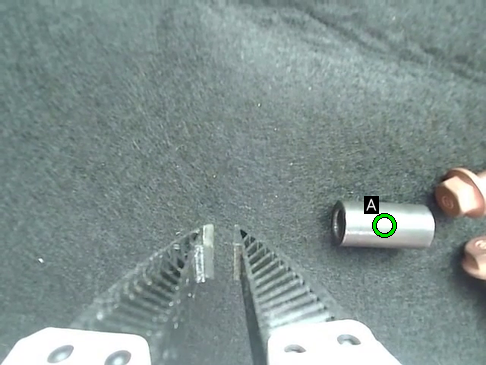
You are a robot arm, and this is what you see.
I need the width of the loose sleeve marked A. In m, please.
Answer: Approximately 0.016 meters.
